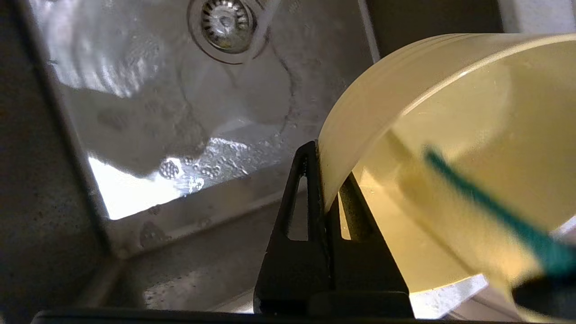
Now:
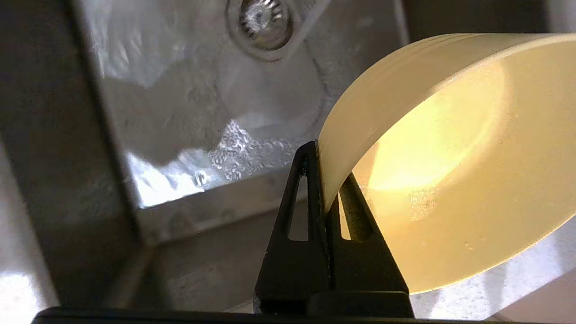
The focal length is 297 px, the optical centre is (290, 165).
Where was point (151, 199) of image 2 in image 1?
[120, 210]
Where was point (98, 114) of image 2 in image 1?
[57, 126]
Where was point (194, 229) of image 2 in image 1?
[167, 239]
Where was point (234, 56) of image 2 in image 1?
[199, 59]
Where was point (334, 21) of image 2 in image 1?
[299, 21]
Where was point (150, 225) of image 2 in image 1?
[120, 238]
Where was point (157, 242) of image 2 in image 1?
[128, 254]
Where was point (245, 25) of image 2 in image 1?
[210, 29]
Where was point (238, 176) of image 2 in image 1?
[211, 181]
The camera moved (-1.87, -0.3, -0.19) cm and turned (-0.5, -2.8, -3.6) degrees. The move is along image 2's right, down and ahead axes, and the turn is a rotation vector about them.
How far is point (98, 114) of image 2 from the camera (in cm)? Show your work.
Match in image 1: (57, 126)
Lens distortion: small
Without the rotation = (57, 126) rotated by (0.5, 2.8, 3.6) degrees = (82, 111)
Disparity in x = 82 - 98 = -16 px
Pixels from centre = 82 - 290 = -208 px
Depth = (focal length * move right - pixels from centre * move ahead) / disparity = (297 * (-1.87) - (-208) * (-0.19)) / (-16) = (-555.39 - 39.52) / (-16) = -594.91 / (-16) = 37.2 cm
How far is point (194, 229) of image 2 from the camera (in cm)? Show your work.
Match in image 1: (167, 239)
Lens distortion: small
Without the rotation = (167, 239) rotated by (0.5, 2.8, 3.6) degrees = (180, 228)
Disparity in x = 180 - 194 = -14 px
Pixels from centre = 180 - 290 = -110 px
Depth = (focal length * move right - pixels from centre * move ahead) / disparity = (297 * (-1.87) - (-110) * (-0.19)) / (-14) = (-555.39 - 20.9) / (-14) = -576.29 / (-14) = 41.2 cm
